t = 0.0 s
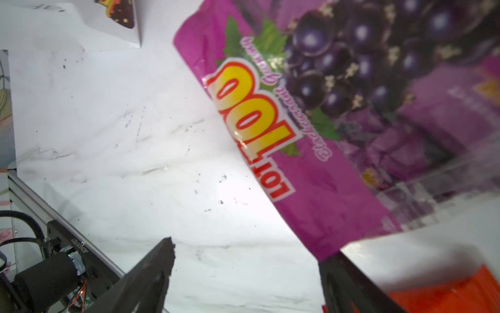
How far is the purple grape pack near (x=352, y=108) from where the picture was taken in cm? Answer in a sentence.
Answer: In camera coordinates, the purple grape pack near (x=352, y=108) has a depth of 7.1 centimeters.
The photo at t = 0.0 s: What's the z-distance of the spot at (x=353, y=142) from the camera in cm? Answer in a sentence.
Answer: The distance from the camera to the spot at (x=353, y=142) is 7.1 centimeters.
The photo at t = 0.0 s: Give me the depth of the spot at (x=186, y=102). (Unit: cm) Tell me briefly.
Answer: The scene depth at the spot at (x=186, y=102) is 17.4 centimeters.
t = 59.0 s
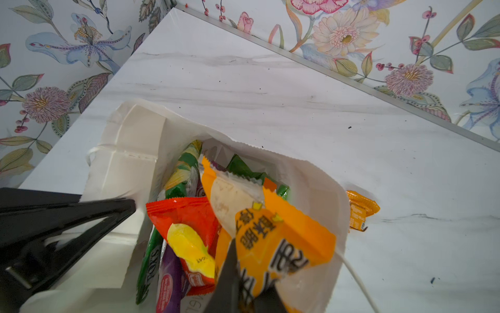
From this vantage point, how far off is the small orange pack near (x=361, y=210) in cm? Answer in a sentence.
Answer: The estimated depth of the small orange pack near (x=361, y=210) from the camera is 35.5 centimeters.
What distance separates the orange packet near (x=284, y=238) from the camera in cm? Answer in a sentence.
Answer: From the look of it, the orange packet near (x=284, y=238) is 6.8 centimeters from the camera.
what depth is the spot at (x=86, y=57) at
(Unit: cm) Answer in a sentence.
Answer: The spot at (x=86, y=57) appears at a camera distance of 46.7 centimeters.
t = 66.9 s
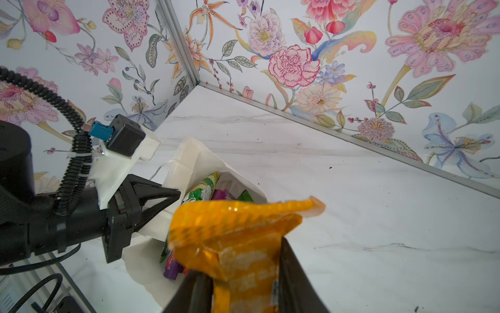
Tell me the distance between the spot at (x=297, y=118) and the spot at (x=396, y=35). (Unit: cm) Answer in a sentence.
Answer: The Euclidean distance from the spot at (x=297, y=118) to the spot at (x=396, y=35) measures 32.8 centimeters.
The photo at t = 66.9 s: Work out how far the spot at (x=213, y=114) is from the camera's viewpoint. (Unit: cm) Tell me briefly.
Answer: The depth of the spot at (x=213, y=114) is 68.9 centimeters.
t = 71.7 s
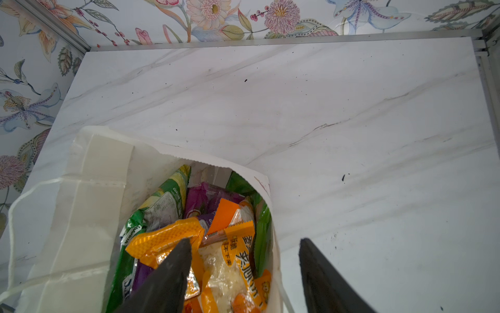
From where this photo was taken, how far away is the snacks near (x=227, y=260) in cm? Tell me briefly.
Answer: The depth of the snacks near (x=227, y=260) is 16.2 centimeters.
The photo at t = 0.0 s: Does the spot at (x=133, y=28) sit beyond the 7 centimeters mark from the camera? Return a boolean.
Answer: True
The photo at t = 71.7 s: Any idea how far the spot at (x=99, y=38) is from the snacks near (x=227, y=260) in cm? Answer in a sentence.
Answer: From the spot at (x=99, y=38) to the snacks near (x=227, y=260) it is 82.9 centimeters.
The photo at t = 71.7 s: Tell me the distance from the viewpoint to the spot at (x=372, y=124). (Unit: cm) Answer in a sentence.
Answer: The spot at (x=372, y=124) appears at a camera distance of 36.8 centimeters.
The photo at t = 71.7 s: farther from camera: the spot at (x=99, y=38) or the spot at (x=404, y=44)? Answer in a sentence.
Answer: Between the spot at (x=99, y=38) and the spot at (x=404, y=44), the greater distance from the camera belongs to the spot at (x=99, y=38).
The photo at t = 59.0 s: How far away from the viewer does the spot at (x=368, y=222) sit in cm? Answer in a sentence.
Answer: In camera coordinates, the spot at (x=368, y=222) has a depth of 36.7 centimeters.
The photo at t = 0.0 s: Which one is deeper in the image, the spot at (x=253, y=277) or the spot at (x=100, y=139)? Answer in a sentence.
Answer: Of the pair the spot at (x=100, y=139) and the spot at (x=253, y=277), the one farther out is the spot at (x=100, y=139).
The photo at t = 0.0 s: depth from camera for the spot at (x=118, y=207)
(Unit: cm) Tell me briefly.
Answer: The depth of the spot at (x=118, y=207) is 24.3 centimeters.
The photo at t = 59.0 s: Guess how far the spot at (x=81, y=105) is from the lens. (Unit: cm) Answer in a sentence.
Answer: The camera sees the spot at (x=81, y=105) at a depth of 50.4 centimeters.
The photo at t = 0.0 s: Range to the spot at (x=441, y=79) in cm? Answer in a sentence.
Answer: The estimated depth of the spot at (x=441, y=79) from the camera is 6.1 centimeters.
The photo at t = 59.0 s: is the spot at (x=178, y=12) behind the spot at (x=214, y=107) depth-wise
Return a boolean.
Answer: True
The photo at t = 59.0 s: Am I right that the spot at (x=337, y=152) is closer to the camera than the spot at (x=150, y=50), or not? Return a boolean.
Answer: True
